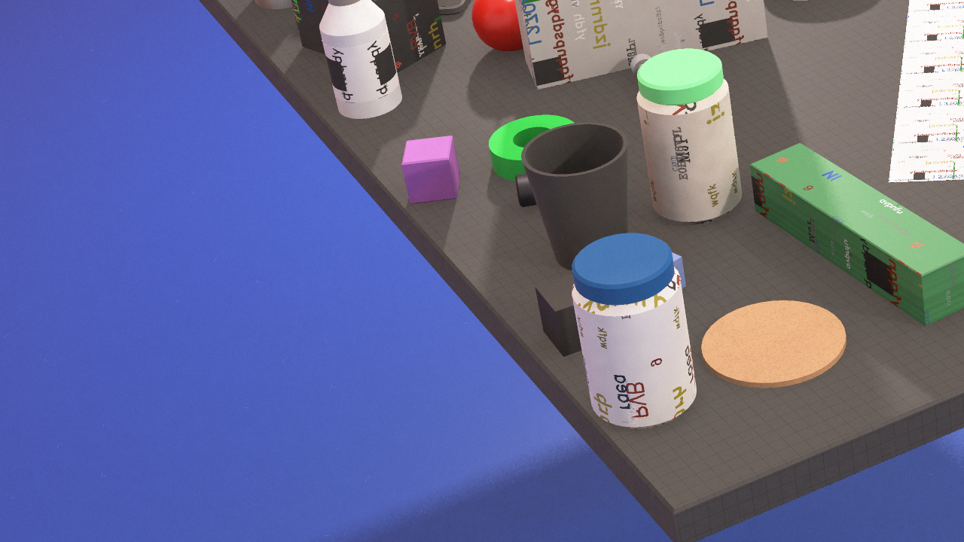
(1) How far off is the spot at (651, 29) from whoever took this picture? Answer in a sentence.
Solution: The camera is separated from the spot at (651, 29) by 179 cm.
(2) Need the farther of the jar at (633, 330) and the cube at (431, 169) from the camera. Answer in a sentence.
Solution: Comparing the jar at (633, 330) with the cube at (431, 169), the object at greater depth is the cube.
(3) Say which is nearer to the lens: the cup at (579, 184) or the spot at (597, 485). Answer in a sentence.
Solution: Of the cup at (579, 184) and the spot at (597, 485), the lower depth value goes to the cup at (579, 184).
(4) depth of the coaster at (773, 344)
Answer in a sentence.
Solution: The coaster at (773, 344) lies at roughly 143 cm from the camera.
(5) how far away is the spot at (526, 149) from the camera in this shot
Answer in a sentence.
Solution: The spot at (526, 149) lies at roughly 154 cm from the camera.
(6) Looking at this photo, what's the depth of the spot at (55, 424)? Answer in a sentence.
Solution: The estimated depth of the spot at (55, 424) from the camera is 274 cm.
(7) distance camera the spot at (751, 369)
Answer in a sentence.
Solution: The spot at (751, 369) sits 141 cm from the camera.
